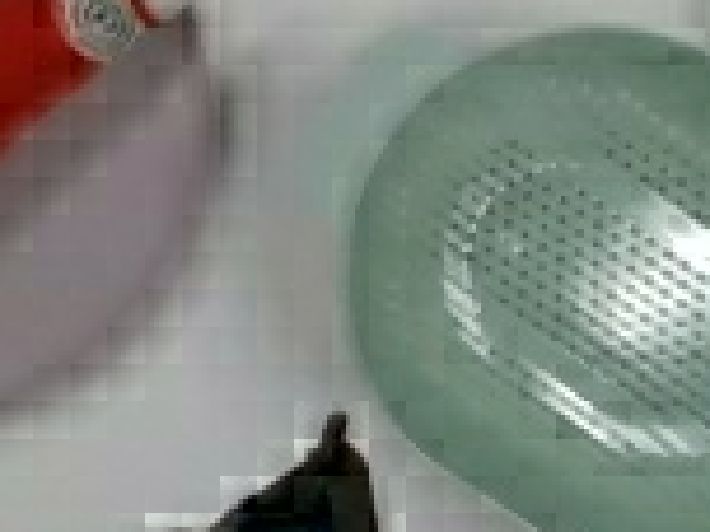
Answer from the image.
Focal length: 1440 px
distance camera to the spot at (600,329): 555 millimeters
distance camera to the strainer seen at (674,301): 557 millimeters
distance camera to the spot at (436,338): 546 millimeters
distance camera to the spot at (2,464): 578 millimeters
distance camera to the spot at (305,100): 584 millimeters
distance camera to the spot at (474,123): 548 millimeters
